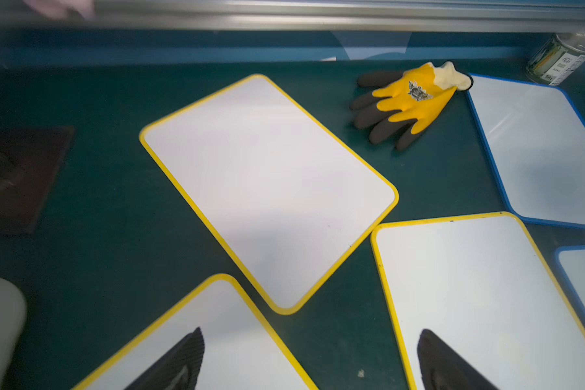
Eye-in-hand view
The gripper backs away from the blue-edged whiteboard seen at x=560, y=182 by moving to the left.
If the blue-edged whiteboard seen at x=560, y=182 were picked up and set down at the yellow glove, it would have traveled across the image to the left.
Vertical direction in the photo, the blue-edged whiteboard seen at x=560, y=182 to the yellow glove: up.
